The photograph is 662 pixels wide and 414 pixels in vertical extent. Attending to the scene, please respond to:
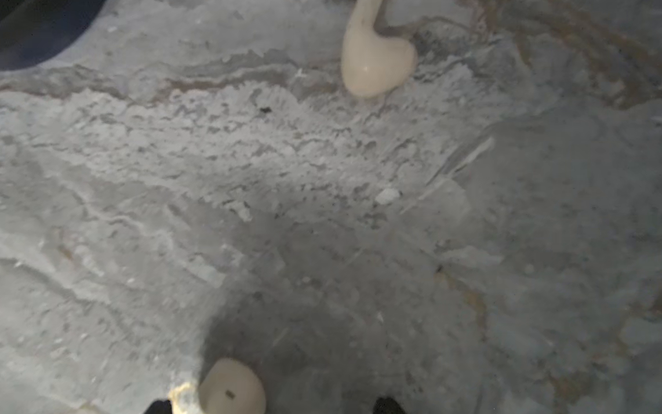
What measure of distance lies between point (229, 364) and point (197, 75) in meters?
0.077

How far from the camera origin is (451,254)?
0.109 meters

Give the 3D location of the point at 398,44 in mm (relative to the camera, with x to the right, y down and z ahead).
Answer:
(16, -37, 99)

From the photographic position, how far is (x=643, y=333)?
109 mm

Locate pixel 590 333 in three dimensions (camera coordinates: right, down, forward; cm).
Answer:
(6.4, 3.0, 10.9)

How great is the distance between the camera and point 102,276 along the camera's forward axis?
10.7 cm

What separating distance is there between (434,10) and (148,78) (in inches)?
3.28

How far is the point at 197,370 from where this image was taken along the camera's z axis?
10.6 cm

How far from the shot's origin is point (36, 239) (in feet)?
0.350

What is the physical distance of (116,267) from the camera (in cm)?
10.7

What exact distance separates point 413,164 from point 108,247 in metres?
0.090

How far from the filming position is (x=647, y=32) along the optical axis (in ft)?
0.365

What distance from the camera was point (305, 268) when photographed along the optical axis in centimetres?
10.8

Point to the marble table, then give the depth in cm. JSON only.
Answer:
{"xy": [38, 237], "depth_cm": 10.7}

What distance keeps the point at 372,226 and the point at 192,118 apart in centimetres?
5.9
